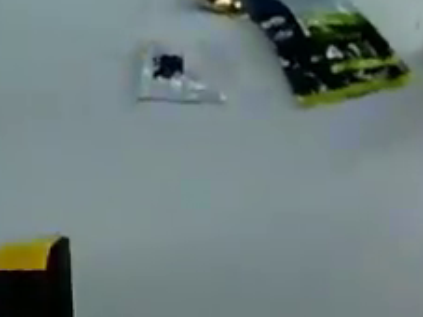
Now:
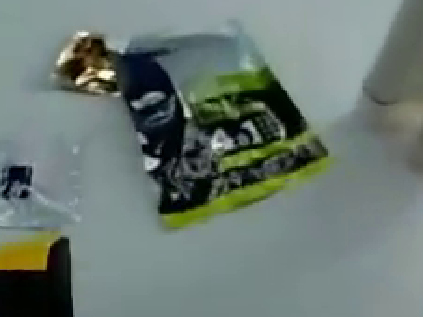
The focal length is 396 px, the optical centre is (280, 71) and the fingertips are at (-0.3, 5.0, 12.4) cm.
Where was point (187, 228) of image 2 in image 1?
[314, 108]
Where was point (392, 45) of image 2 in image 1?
out of view
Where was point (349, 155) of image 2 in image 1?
out of view
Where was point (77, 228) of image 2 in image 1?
[222, 106]
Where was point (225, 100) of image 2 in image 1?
[332, 28]
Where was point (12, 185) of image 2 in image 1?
[165, 69]
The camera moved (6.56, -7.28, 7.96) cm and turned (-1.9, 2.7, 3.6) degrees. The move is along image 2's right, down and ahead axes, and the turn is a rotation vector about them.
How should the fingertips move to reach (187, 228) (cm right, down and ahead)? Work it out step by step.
Match in image 1: (314, 108)
Lens distortion: too large to triangulate
Depth by eye: about 20.5 cm
Right of the camera: about -5.2 cm
Down from the camera: about 8.8 cm
From the fingertips = (right, down, depth) - fingertips = (-5.2, 8.8, 20.5) - (-0.3, 5.0, 12.4) = (-4.9, 3.8, 8.1) cm
Between the fingers? no
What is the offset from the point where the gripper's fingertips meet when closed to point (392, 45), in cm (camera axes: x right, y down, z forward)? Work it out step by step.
Match in image 1: out of view, so can't triangulate
Depth by eye: about 23.6 cm
Right of the camera = (x - centre x) * depth / focal length = (392 - 280) * 23.6 / 396 = 6.7 cm
Down from the camera = (y - centre y) * depth / focal length = (45 - 71) * 23.6 / 396 = -1.5 cm
From the fingertips = (right, down, depth) - fingertips = (6.7, -1.5, 23.6) - (-0.3, 5.0, 12.4) = (7.0, -6.5, 11.2) cm
Between the fingers? no
